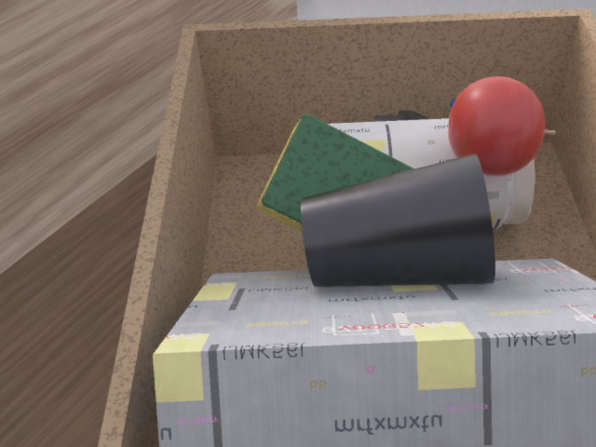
What's the depth to the cup seen at (403, 229)?
37 cm, roughly.
How far do you reckon the box seen at (419, 364) is from the key seen at (401, 115)?
Roughly 29 cm in a straight line.
What's the depth to the point at (505, 255)?
Maybe 53 cm.
Which one's further back, the box seen at (419, 364) or the key seen at (401, 115)?
My answer is the key.
camera to the point at (584, 189) distance pls
Roughly 55 cm.
What depth does the camera see the point at (525, 253) at?
Depth: 53 cm.
